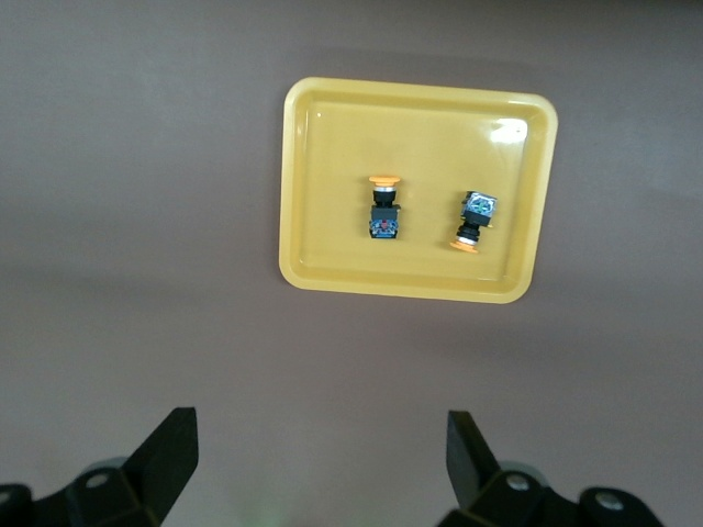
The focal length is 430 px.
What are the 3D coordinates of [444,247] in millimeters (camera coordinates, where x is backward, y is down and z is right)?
(-579, -24, 123)

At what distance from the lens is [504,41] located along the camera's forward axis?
0.518 meters

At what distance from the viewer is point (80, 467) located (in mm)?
667

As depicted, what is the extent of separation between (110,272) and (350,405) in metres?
0.394

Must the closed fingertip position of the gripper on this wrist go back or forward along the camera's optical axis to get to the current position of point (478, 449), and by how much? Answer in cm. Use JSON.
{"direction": "back", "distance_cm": 4.3}

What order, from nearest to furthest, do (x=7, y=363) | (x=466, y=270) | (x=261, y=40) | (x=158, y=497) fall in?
(x=158, y=497) → (x=261, y=40) → (x=466, y=270) → (x=7, y=363)

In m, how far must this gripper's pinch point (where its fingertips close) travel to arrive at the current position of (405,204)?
0.434

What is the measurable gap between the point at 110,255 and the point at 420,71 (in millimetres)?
482

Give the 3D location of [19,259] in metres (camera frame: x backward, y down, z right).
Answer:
(-0.590, -0.008, -0.470)

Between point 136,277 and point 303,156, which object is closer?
point 303,156

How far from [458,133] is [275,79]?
242 millimetres

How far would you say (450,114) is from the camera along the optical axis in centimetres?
53.9

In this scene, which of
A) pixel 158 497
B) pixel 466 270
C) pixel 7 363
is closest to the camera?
pixel 158 497

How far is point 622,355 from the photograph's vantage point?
0.608 metres

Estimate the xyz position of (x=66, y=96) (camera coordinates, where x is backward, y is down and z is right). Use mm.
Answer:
(-540, -217, -369)

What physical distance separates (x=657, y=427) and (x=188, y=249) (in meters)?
0.735

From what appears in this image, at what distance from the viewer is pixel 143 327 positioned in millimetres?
611

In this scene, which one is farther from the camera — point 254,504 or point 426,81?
point 254,504

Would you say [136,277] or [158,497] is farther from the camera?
[136,277]

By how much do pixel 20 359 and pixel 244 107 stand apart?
0.501m

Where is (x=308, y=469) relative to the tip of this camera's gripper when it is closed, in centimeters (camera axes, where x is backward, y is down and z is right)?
(-49.7, 25.9, -6.1)

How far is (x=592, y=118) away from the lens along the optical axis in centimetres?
53.6

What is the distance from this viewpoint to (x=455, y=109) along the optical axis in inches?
21.04

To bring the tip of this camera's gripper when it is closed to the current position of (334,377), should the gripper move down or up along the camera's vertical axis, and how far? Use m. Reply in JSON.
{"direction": "down", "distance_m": 0.104}

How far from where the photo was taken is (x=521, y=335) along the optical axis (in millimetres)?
604

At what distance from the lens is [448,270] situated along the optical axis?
0.587m

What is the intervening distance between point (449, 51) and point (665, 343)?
50.5 centimetres
